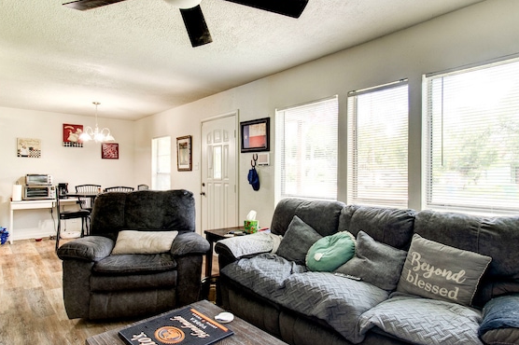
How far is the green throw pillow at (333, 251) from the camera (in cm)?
226.2
